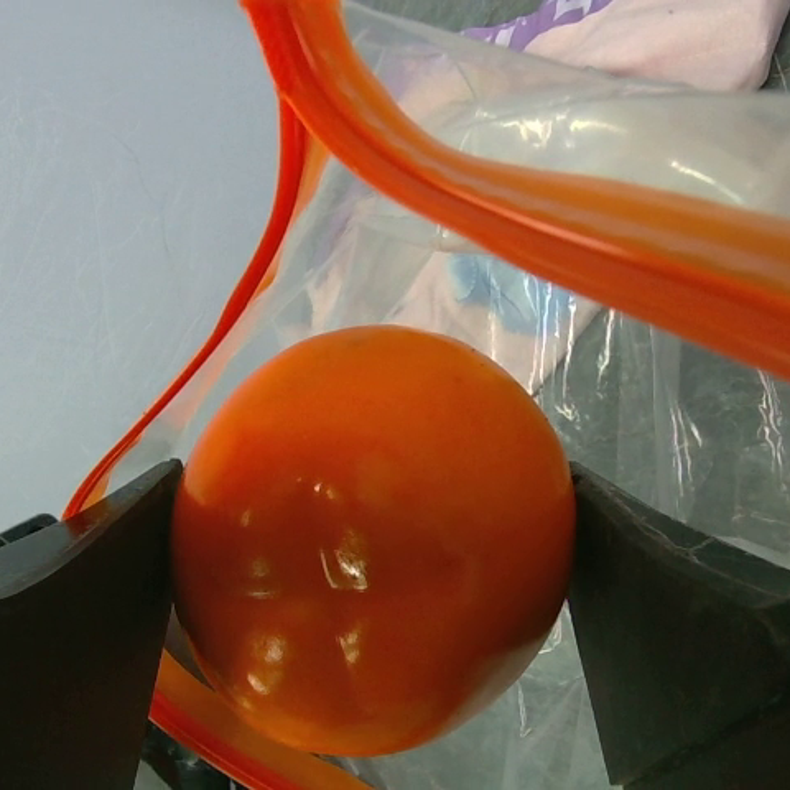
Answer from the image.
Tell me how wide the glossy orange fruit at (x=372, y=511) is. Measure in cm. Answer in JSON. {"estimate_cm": 7.1}
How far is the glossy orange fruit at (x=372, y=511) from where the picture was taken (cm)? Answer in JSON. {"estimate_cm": 10.1}
